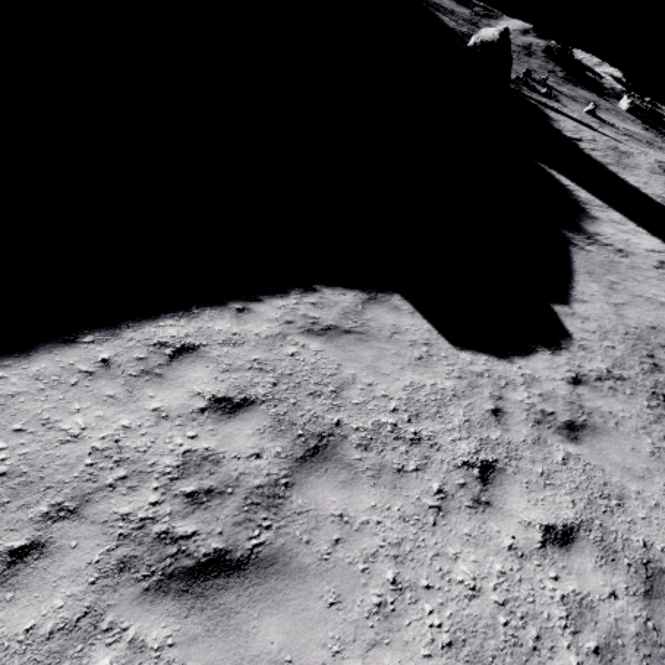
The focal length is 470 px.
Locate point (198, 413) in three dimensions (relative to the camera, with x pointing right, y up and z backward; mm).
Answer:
(-1470, -919, -5268)

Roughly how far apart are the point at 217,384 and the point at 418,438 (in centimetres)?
259

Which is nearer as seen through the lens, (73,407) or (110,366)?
(73,407)

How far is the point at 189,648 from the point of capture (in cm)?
345

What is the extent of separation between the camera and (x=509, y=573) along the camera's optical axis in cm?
463

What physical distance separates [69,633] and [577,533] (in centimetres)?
519

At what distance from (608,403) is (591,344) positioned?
84.8 inches

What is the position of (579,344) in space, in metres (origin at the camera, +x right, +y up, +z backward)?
(5.32, -0.30, -9.74)

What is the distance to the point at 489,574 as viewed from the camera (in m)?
4.56

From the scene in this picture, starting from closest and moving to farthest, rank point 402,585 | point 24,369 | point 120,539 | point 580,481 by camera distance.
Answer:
point 120,539 < point 402,585 < point 24,369 < point 580,481

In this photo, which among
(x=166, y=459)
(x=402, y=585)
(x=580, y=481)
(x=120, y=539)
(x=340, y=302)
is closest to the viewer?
(x=120, y=539)

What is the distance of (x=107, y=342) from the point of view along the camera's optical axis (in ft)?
19.0

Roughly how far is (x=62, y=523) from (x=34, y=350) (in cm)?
226

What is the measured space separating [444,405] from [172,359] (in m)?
3.73

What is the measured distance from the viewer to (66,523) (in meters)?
3.96

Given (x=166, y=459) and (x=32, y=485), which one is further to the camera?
(x=166, y=459)

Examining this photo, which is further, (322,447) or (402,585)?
(322,447)

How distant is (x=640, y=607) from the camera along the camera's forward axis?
4.73 metres

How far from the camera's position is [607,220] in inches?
753

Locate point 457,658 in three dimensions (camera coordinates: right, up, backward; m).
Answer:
(1.07, -2.79, -3.82)

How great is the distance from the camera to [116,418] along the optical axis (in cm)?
495

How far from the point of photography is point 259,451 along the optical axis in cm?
507

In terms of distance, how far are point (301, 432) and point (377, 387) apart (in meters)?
1.54
